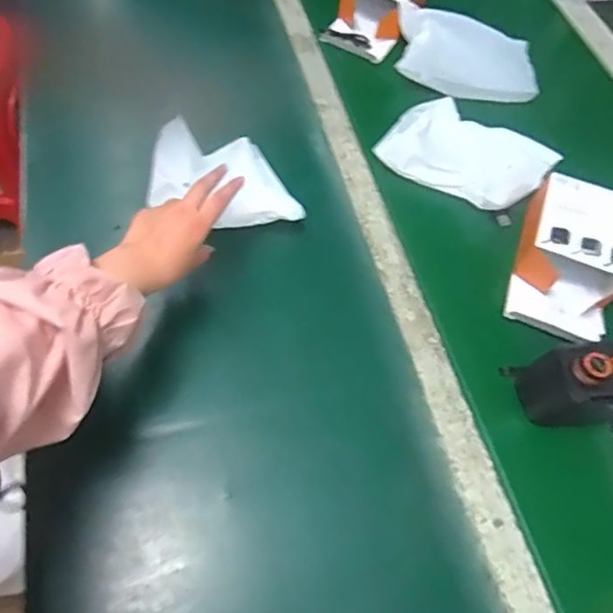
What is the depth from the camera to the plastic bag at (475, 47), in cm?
80.5
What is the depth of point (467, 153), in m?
0.714
